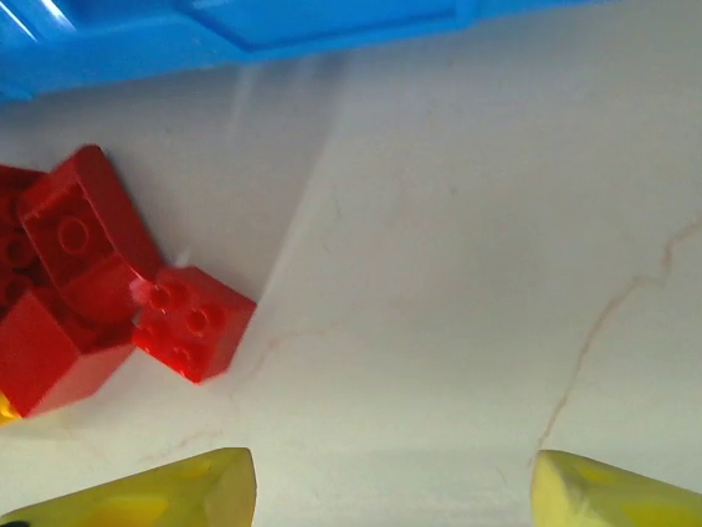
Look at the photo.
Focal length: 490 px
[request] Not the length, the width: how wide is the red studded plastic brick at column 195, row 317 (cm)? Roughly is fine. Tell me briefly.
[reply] About 4 cm.
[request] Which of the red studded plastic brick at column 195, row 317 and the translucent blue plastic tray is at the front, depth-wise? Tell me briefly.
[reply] Going with the translucent blue plastic tray.
